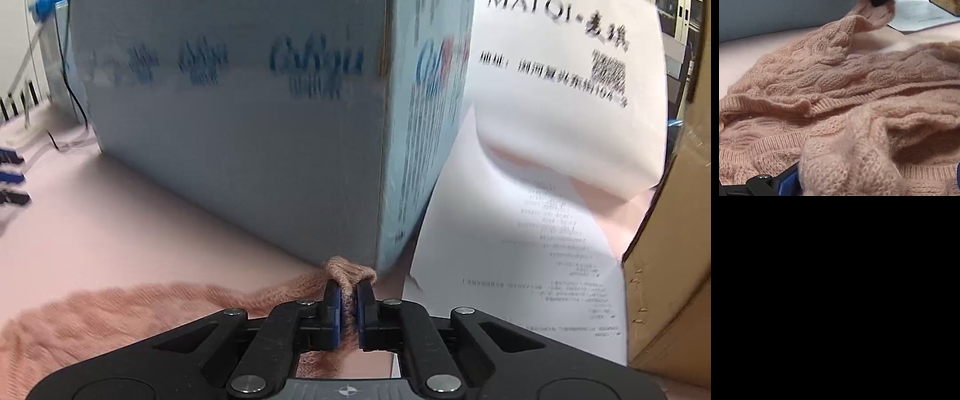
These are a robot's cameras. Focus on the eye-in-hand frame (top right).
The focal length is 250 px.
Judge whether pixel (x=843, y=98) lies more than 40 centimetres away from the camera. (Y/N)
N
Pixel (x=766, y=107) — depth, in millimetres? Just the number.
210
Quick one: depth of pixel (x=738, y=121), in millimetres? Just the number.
210
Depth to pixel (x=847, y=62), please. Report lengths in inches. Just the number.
10.1
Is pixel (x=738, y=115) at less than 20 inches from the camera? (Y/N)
Y
